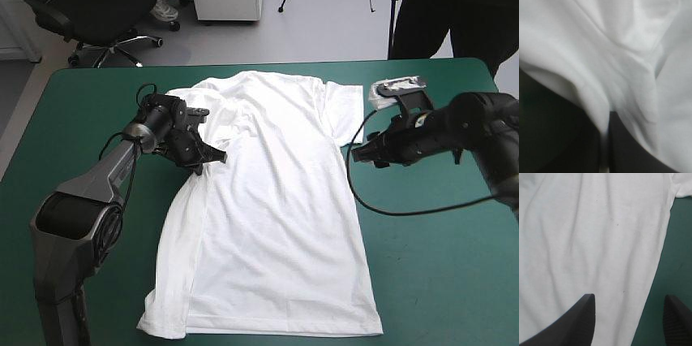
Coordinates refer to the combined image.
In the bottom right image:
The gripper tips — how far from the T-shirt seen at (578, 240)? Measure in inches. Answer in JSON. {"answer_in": 9.5}
